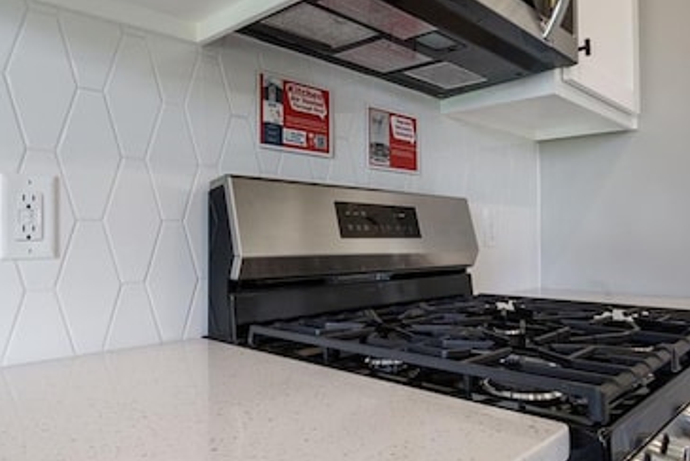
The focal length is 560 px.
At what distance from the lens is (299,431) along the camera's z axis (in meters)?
0.50

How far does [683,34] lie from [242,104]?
1.41 metres

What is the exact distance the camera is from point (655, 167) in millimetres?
1717

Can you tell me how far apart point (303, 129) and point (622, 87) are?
99 cm

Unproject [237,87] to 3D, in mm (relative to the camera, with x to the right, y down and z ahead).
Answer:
(-198, -262, 1002)

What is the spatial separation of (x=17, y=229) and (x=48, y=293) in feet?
0.32

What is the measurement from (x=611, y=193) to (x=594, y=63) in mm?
543

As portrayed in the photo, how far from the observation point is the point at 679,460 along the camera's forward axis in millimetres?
595

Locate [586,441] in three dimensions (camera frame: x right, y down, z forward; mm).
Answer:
(215, 188, 509)

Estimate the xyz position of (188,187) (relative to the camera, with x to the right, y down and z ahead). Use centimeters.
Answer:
(-27, -7, 93)

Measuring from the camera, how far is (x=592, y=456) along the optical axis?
1.65 ft

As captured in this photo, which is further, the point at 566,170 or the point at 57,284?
the point at 566,170

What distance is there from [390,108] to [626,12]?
808 mm

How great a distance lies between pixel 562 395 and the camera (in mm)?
609

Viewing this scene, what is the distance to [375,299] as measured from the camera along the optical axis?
1113 millimetres

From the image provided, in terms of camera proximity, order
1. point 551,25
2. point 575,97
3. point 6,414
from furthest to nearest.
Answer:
point 575,97 → point 551,25 → point 6,414

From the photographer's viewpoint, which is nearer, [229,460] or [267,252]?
[229,460]

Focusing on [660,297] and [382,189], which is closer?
[382,189]

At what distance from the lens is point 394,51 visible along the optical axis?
3.59 feet

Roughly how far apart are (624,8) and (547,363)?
1.32 m

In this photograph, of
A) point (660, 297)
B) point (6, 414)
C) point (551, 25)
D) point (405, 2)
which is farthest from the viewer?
point (660, 297)

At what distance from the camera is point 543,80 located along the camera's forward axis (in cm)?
128

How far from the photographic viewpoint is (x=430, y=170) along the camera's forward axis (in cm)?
147
